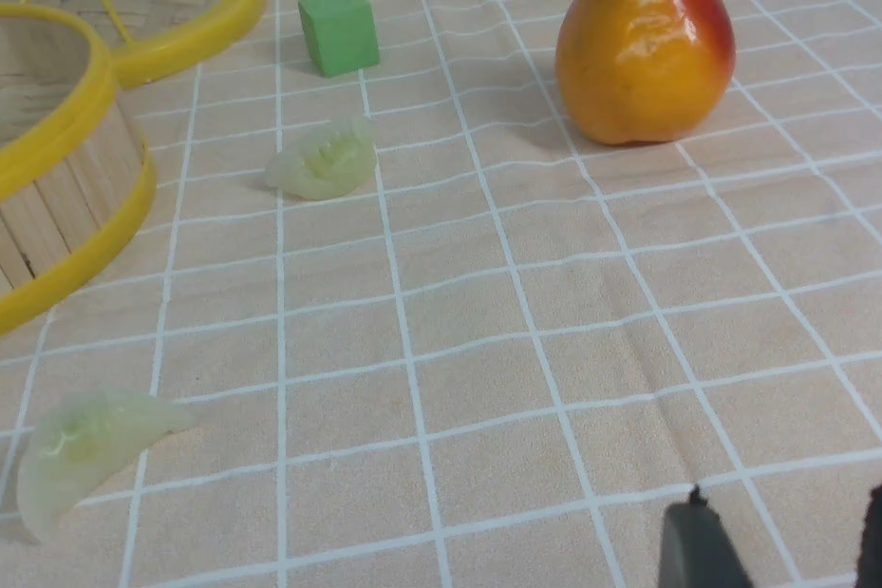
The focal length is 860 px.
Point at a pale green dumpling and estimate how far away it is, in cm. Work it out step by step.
Pixel: (322, 164)
Endpoints: (277, 188), (374, 139)
Apparent size = √((374 − 277)² + (188 − 139)²) = 109 px
True size ≈ 5.3 cm
Distance from the camera = focal length × true size ÷ apparent size = 860 × 5.3 ÷ 109 = 41.8 cm
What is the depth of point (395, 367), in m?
0.320
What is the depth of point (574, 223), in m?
0.374
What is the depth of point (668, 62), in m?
0.375
